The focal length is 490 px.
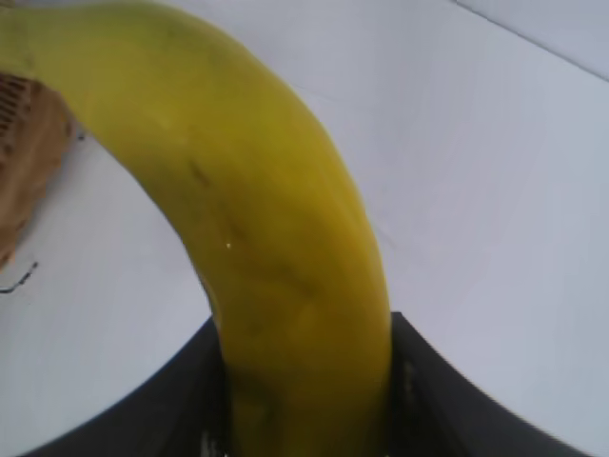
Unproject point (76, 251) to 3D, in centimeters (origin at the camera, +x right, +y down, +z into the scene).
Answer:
(-15.0, 2.2, 32.0)

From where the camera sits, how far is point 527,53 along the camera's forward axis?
1.204 feet

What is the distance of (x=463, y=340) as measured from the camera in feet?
1.14

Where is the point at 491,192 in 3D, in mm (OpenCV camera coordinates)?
(134, -18, 356)

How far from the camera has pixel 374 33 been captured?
0.35 meters

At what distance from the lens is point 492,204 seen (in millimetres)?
356

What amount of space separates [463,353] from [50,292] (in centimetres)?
28.0

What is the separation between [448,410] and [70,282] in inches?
11.75

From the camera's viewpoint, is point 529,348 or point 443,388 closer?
point 443,388

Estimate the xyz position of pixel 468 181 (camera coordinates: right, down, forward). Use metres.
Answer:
(0.117, -0.027, 0.355)

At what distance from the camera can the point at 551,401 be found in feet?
1.15

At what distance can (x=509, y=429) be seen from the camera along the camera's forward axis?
72 millimetres

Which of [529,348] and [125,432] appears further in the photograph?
[529,348]

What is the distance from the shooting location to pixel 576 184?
14.34 inches

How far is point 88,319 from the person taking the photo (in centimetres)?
31.8

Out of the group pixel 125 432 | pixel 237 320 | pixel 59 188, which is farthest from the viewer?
pixel 59 188

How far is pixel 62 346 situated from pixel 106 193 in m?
0.10

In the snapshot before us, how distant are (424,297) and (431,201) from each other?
0.225ft

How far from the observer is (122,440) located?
66mm

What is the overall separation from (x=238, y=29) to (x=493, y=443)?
1.077 ft

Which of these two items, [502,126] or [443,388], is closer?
[443,388]

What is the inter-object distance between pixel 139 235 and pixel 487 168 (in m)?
0.25

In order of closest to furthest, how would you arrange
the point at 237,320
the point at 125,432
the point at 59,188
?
the point at 125,432, the point at 237,320, the point at 59,188
